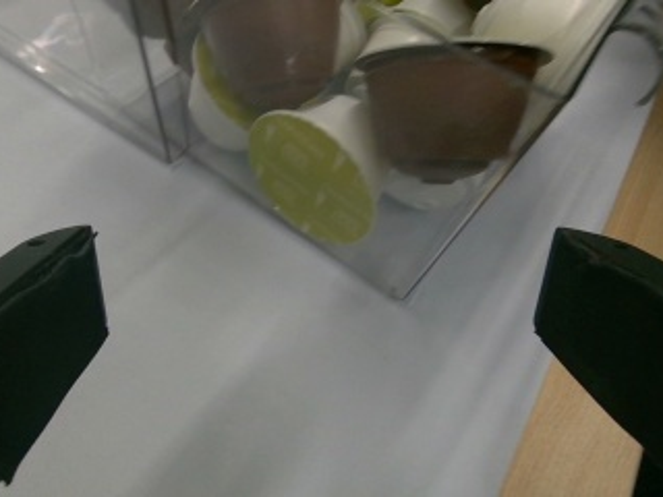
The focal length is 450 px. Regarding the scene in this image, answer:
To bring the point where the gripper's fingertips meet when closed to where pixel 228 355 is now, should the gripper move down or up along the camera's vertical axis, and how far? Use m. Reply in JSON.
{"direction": "down", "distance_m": 0.042}

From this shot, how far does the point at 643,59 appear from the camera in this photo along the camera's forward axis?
0.950ft

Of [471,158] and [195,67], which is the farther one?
[195,67]

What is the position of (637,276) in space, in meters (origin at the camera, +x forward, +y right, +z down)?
(0.073, 0.047, 0.004)

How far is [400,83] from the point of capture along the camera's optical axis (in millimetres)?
123

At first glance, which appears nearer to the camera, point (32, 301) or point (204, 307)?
point (32, 301)

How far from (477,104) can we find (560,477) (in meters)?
0.136

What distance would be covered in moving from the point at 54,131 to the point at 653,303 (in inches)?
8.87

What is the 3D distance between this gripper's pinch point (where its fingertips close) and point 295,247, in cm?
7.4

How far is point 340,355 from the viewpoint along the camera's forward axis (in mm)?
159

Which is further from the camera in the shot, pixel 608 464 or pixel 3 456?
pixel 608 464

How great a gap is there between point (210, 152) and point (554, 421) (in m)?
0.174

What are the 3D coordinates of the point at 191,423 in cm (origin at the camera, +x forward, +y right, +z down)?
(14.0, -4.5, 5.6)

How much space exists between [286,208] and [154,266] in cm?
5.6

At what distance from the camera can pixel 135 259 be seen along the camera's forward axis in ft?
0.551

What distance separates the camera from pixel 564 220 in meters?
0.208

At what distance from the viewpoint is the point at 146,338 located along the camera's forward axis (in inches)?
5.99

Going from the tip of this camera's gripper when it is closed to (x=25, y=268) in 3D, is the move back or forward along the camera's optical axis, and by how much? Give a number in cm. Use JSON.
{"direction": "back", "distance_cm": 4.3}

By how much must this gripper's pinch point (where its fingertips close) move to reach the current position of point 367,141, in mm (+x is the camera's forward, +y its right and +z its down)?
(31, 16, -28)

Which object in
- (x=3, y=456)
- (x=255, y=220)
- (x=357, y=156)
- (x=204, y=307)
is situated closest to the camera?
(x=3, y=456)

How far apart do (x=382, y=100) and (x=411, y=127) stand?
0.012m

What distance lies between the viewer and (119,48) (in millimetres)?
225

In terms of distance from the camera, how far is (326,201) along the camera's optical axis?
6.10 inches

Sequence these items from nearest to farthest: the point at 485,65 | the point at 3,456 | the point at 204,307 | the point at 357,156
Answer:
1. the point at 3,456
2. the point at 485,65
3. the point at 357,156
4. the point at 204,307

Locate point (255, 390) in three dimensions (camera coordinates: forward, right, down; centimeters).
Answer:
(14.8, -2.5, 4.7)

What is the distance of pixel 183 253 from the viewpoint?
0.172 meters

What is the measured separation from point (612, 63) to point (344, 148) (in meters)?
0.237
